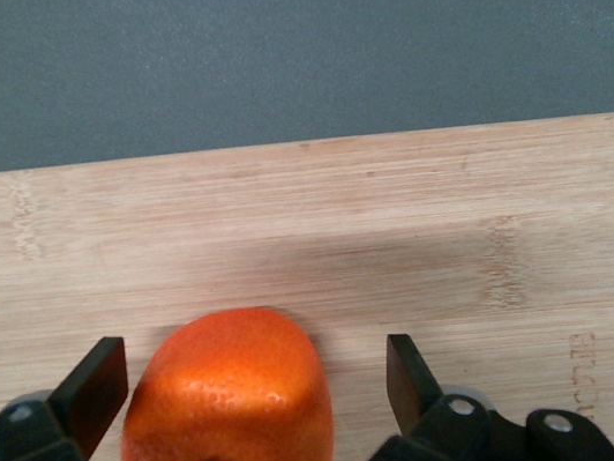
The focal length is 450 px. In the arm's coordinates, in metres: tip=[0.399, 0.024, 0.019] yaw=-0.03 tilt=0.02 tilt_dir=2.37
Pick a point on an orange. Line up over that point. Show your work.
Orange: at (232, 392)
Spot straight below the gripper: (258, 364)
Offset right in the image ~ -0.004 m
Offset up in the image ~ 0.011 m, ignoring height (the point only appears below the landing spot because of the viewpoint)
Image right, in the arm's axes = (cos(yaw), sin(yaw)) = (cos(-0.03), sin(-0.03)) = (1.000, -0.030)
Image up, in the arm's axes = (-sin(yaw), cos(yaw)) = (0.030, 1.000)
Move = offset right * image right + offset up * image up = -0.004 * (1.000, -0.030) + 0.011 * (0.030, 1.000) = (-0.004, 0.011) m
Goal = tip + move = (0.399, 0.024) + (-0.004, 0.011) = (0.395, 0.035) m
Distance to move = sqrt((-0.004)**2 + 0.011**2) = 0.012 m
Lined up before moving (within 0.02 m)? 0.012 < 0.02, so yes
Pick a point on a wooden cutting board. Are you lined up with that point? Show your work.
Wooden cutting board: at (486, 242)
Spot straight below the gripper: (258, 364)
Offset right in the image ~ 0.088 m
Offset up in the image ~ 0.043 m
Image right, in the arm's axes = (cos(yaw), sin(yaw)) = (cos(-0.03), sin(-0.03)) = (1.000, -0.030)
Image up, in the arm's axes = (-sin(yaw), cos(yaw)) = (0.030, 1.000)
Move = offset right * image right + offset up * image up = 0.088 * (1.000, -0.030) + 0.043 * (0.030, 1.000) = (0.089, 0.040) m
Goal = tip + move = (0.399, 0.024) + (0.089, 0.040) = (0.488, 0.064) m
Distance to move = sqrt(0.089**2 + 0.040**2) = 0.098 m
Lined up (within 0.02 m)? 0.098 >= 0.02, so no
